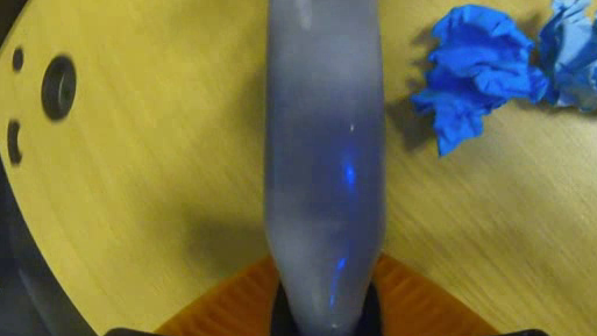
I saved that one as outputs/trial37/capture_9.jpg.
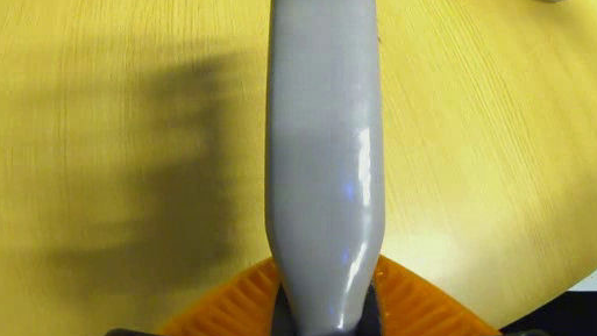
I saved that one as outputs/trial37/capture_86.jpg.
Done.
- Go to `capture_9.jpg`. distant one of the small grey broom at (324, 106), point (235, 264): point (235, 264)
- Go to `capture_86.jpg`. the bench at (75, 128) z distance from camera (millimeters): 238
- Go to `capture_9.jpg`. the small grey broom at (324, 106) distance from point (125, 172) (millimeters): 162
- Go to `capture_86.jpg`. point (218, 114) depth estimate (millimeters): 253
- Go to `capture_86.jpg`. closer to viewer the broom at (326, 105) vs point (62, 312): broom at (326, 105)
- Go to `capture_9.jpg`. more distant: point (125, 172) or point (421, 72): point (125, 172)
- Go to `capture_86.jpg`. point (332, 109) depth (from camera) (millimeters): 100
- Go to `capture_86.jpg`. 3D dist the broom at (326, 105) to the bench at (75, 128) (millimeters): 220
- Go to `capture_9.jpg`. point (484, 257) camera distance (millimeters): 139
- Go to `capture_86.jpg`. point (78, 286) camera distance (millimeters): 214
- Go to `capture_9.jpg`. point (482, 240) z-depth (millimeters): 138
